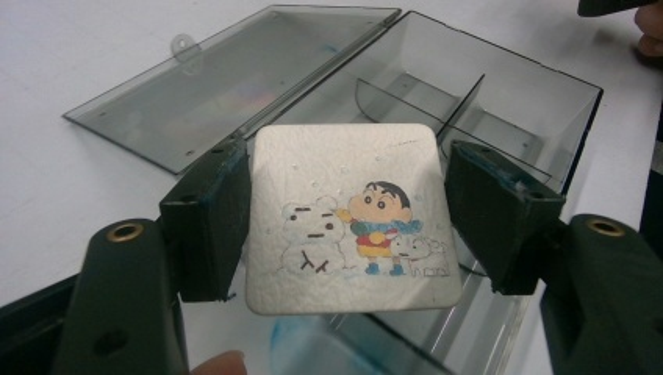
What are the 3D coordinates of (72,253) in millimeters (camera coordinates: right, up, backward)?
(-119, -30, -155)

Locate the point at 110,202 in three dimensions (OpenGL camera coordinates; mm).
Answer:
(-113, -7, -172)

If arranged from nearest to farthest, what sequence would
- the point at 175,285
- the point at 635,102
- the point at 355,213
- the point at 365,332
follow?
1. the point at 175,285
2. the point at 355,213
3. the point at 365,332
4. the point at 635,102

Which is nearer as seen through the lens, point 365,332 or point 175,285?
point 175,285

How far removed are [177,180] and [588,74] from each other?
32.0cm

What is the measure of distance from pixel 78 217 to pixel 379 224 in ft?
0.516

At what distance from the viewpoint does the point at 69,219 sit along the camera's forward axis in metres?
0.165

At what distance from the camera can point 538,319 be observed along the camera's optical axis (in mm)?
156

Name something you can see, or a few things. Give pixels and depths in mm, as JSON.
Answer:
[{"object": "box", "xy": [548, 102], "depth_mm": 208}, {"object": "square white card", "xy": [344, 235], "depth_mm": 88}]

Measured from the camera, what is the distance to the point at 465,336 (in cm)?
14.8

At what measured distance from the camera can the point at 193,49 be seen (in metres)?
0.252

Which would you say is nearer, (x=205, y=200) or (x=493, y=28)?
(x=205, y=200)

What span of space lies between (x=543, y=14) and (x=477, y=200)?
1.143 ft

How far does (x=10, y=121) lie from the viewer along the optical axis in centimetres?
19.8

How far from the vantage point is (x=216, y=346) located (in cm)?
13.8

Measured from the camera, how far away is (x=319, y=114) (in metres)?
0.221

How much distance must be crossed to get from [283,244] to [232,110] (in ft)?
0.509

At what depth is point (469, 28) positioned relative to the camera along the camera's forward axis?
0.301 metres
